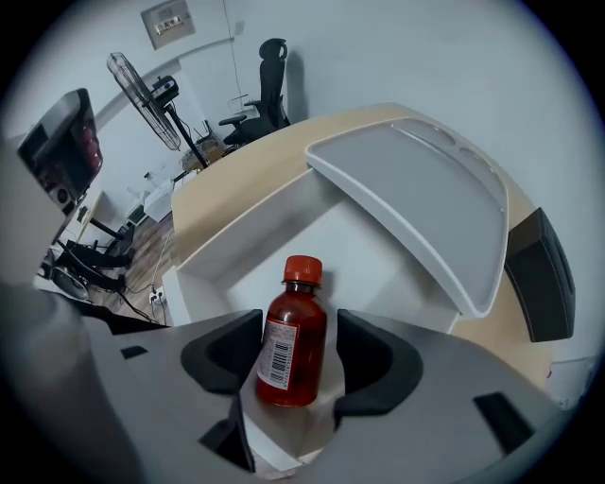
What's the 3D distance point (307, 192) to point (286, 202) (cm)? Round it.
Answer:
3 centimeters
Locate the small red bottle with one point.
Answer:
(295, 321)
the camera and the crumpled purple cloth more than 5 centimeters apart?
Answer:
Not in the image
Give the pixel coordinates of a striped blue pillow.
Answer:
Not in view
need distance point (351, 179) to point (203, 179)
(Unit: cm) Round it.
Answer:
32 centimeters
